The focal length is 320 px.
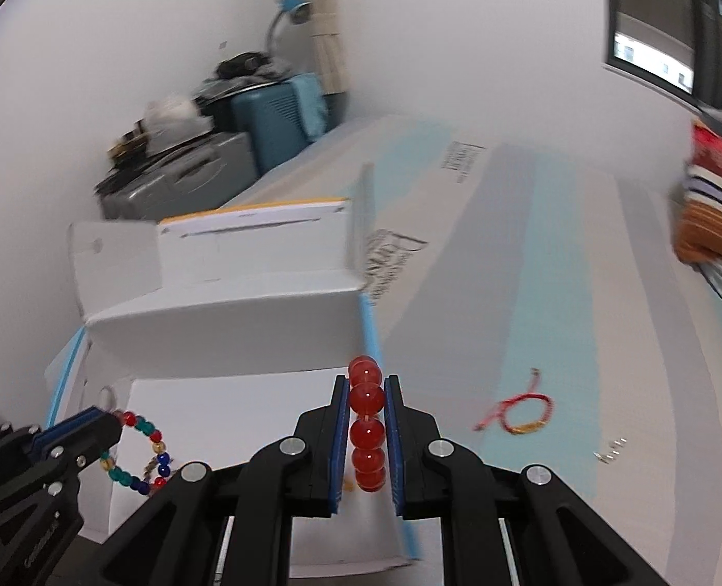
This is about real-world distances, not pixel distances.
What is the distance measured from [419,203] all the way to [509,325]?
1.255 feet

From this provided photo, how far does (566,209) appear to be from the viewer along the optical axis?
67.0cm

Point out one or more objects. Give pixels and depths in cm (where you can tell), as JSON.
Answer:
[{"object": "red cord bracelet", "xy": [522, 416]}, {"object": "bed", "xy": [542, 292], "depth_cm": 46.3}]

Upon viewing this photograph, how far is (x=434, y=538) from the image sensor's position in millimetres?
220

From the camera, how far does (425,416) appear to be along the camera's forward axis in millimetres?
95

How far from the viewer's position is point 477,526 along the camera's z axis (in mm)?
49

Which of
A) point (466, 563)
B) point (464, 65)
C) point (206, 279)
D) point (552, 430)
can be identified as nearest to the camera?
point (466, 563)

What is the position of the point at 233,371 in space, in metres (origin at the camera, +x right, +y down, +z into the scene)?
(-0.154, 0.094, 0.354)

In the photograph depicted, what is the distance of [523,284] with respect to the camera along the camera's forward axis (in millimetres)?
479

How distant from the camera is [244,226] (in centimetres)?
49.1

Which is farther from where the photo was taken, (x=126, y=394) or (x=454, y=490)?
(x=126, y=394)

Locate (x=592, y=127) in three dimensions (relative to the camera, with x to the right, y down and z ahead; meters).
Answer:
(0.790, -0.587, 0.772)

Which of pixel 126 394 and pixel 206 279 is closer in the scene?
pixel 126 394

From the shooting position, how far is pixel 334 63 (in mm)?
947

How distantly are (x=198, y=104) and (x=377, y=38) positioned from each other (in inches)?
26.88

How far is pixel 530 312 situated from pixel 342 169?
24.52 inches

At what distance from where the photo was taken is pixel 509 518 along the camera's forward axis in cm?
5.9

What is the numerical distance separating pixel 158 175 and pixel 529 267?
840 mm
